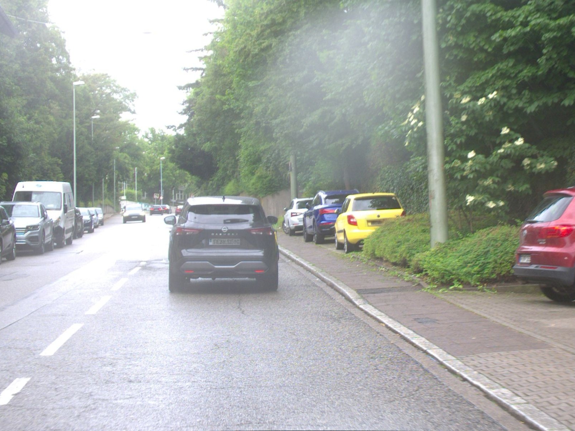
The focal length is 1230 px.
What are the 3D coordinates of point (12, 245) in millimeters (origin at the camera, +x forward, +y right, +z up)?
(33121, -7375, -793)

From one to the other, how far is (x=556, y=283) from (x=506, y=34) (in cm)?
639

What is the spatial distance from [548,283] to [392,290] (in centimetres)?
407

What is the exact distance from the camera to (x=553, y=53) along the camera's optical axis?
2116 cm

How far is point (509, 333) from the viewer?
13671 mm

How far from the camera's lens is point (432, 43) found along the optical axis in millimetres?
21860

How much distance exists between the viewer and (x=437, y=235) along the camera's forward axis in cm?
2433

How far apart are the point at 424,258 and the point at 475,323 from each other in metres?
6.61

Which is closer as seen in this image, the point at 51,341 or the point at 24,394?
the point at 24,394

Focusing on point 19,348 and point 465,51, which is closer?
point 19,348

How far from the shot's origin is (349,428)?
8603 mm

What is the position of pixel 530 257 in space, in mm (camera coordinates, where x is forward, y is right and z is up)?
(16802, 3320, -575)

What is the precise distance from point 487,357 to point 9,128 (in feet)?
156

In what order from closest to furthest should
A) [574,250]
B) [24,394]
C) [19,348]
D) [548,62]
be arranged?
1. [24,394]
2. [19,348]
3. [574,250]
4. [548,62]

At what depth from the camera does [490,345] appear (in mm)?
12786

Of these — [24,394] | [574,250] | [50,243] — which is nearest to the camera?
[24,394]

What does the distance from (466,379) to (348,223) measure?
2190 centimetres

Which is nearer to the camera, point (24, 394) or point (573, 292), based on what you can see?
point (24, 394)

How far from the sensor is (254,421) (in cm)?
881

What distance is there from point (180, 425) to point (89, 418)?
719 mm

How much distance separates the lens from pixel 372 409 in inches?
369

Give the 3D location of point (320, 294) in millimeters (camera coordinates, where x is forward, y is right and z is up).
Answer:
(20508, 545, -1313)

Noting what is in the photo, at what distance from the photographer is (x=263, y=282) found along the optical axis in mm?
19965
